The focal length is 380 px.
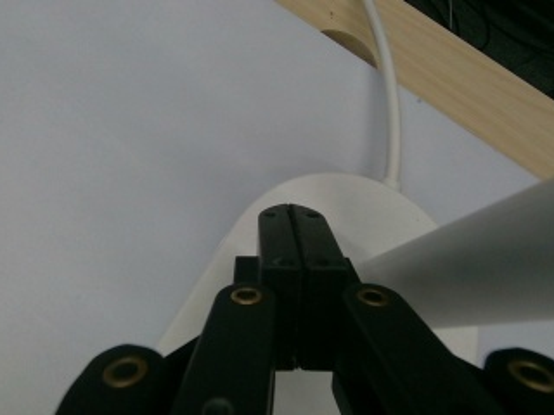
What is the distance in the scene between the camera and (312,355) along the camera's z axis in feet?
0.259

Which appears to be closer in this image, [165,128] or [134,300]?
[134,300]

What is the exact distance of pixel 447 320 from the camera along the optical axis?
0.085 meters

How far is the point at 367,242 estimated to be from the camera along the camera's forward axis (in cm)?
15.0

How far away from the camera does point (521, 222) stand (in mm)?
66

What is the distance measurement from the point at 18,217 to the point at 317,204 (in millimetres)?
122

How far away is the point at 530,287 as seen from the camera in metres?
0.067

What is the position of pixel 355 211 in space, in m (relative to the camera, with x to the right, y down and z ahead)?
(0.031, 0.002, 0.153)

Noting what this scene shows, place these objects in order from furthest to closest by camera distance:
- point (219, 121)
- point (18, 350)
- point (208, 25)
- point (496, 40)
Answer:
point (496, 40)
point (208, 25)
point (219, 121)
point (18, 350)

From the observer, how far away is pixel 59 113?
166 mm

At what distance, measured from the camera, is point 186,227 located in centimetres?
16.3

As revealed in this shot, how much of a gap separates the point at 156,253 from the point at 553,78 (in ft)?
6.028

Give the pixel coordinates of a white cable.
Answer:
[388, 95]

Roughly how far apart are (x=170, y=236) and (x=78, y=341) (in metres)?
0.054

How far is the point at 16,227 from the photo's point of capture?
0.474ft

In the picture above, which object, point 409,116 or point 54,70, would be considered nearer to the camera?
point 54,70

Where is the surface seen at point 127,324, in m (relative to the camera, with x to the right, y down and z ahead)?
(-0.059, 0.046, 0.144)

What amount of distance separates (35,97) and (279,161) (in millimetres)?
118
